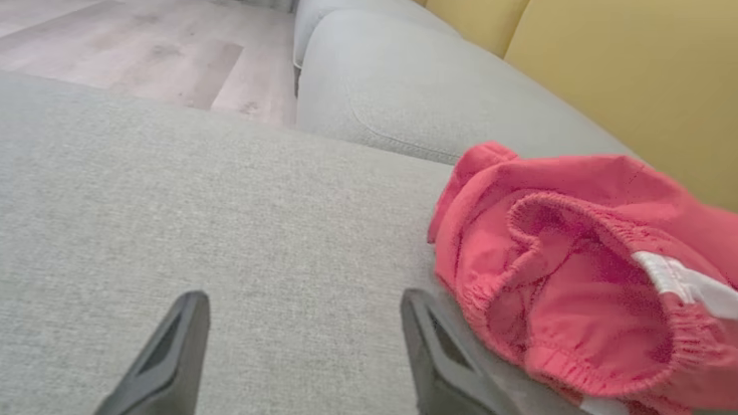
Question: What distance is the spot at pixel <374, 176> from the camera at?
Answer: 38.1 cm

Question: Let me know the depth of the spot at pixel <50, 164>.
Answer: 26.3 cm

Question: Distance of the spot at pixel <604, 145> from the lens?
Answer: 85.0 cm

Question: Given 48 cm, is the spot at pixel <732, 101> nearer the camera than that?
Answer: No

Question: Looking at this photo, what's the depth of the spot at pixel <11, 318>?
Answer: 16.6 cm

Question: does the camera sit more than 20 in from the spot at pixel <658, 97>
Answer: Yes

